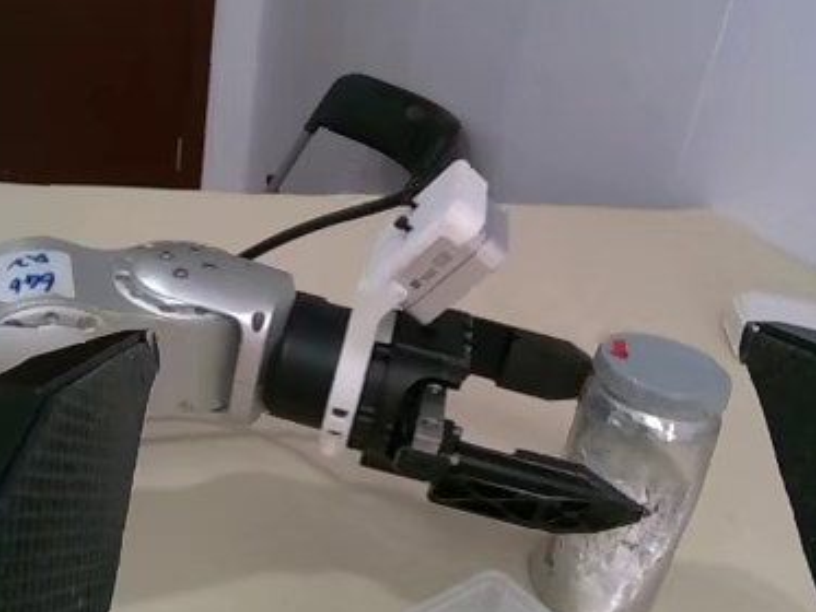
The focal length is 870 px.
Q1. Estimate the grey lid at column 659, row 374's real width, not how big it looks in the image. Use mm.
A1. Around 49 mm, I'd say.

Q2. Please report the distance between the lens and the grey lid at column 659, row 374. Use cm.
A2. 32.1 cm, roughly.

